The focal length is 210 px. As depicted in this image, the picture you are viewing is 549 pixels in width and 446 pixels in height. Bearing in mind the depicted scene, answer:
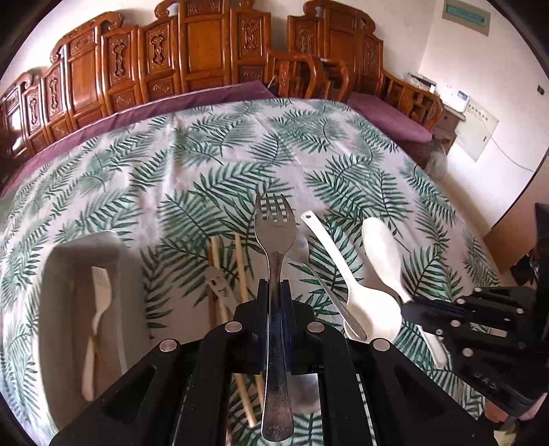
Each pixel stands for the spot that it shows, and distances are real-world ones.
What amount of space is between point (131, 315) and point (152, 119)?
0.480 m

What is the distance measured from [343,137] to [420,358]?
1.376ft

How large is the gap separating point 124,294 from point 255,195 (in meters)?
0.194

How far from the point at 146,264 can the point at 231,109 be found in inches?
16.11

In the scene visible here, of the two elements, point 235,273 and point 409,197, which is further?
point 409,197

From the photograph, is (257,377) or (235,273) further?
(235,273)

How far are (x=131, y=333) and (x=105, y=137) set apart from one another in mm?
505

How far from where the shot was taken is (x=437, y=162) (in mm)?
1203

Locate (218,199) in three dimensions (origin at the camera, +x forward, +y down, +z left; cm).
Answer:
(26.2, -4.4, 7.2)

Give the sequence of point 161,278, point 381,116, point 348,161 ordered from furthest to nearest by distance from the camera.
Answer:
point 381,116
point 348,161
point 161,278

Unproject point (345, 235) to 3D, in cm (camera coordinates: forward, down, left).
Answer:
(24.5, 0.3, -8.5)

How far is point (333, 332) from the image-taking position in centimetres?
7.6

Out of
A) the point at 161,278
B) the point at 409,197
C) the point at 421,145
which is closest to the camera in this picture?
the point at 161,278

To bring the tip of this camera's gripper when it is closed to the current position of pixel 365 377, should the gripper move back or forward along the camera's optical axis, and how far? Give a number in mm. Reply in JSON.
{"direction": "back", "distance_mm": 71}

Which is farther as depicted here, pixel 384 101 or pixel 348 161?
pixel 384 101

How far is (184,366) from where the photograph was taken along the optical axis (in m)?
0.064

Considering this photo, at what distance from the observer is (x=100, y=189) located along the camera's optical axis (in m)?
0.261

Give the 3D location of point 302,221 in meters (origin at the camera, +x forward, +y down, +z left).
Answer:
(0.254, -0.015, -0.035)

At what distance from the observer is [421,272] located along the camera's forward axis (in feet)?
0.736

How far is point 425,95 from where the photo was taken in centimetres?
77.5

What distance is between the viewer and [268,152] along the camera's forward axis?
0.333 meters

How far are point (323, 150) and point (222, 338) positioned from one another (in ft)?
1.174

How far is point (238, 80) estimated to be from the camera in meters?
0.902

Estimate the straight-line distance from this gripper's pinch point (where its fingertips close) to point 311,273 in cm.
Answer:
9.2

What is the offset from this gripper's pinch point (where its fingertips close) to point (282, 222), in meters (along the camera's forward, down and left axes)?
(0.016, -0.043, -0.006)

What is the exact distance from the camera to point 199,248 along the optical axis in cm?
22.0

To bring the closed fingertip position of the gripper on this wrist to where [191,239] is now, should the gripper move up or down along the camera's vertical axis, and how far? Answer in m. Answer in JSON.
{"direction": "up", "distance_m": 0.028}
